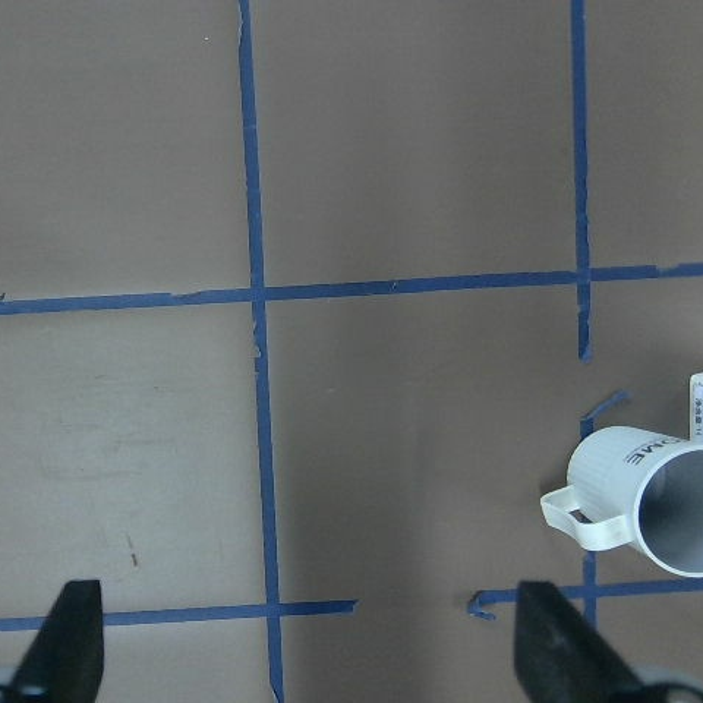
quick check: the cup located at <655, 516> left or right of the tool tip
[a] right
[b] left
a
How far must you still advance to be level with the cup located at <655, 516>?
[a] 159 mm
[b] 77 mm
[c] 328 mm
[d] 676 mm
c
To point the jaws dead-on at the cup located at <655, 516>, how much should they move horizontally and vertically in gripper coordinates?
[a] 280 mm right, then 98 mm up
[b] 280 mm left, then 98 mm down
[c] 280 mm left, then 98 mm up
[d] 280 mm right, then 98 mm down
d
